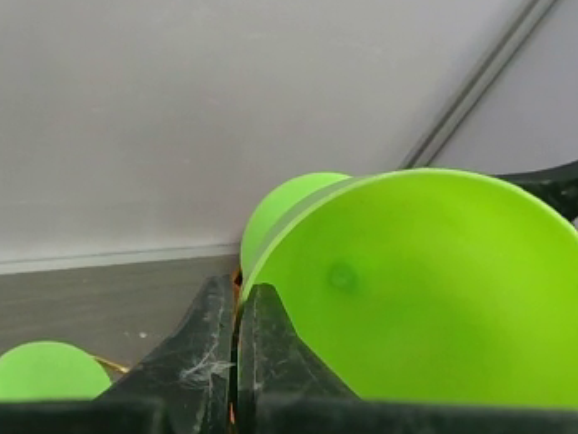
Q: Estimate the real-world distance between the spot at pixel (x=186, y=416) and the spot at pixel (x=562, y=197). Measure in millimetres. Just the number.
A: 305
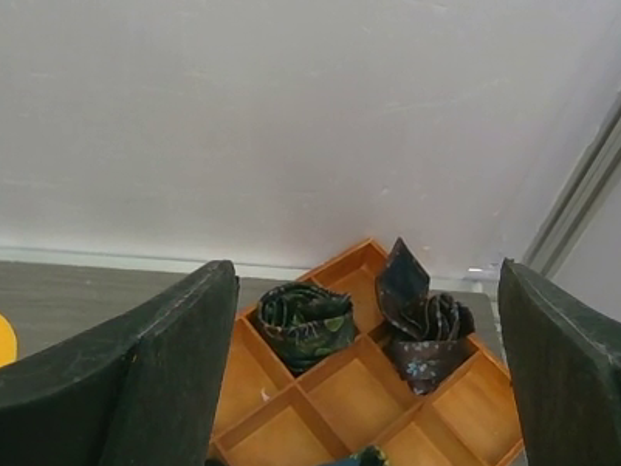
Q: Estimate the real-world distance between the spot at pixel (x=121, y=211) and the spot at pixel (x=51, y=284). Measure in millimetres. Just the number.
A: 100
